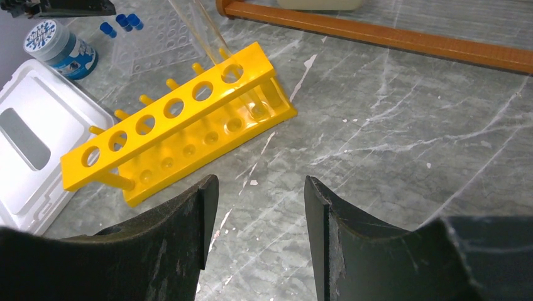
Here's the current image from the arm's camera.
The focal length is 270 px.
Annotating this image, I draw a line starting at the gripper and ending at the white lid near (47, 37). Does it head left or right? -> Left.
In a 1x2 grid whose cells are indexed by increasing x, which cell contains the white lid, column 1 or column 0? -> Column 0.
